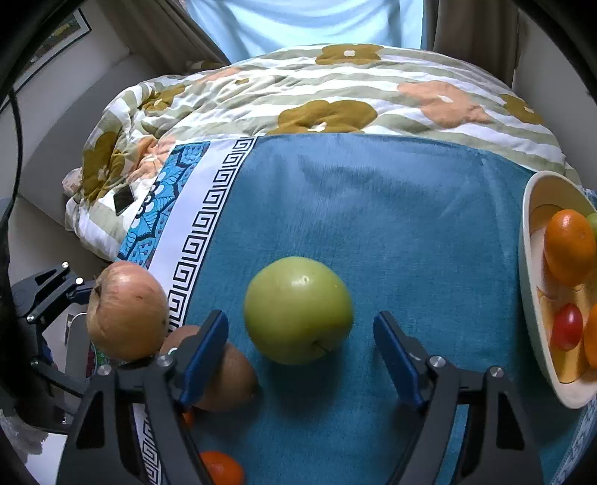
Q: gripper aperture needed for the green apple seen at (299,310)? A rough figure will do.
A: Around 52 millimetres across.
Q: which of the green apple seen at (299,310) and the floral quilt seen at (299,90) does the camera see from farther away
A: The floral quilt is further away.
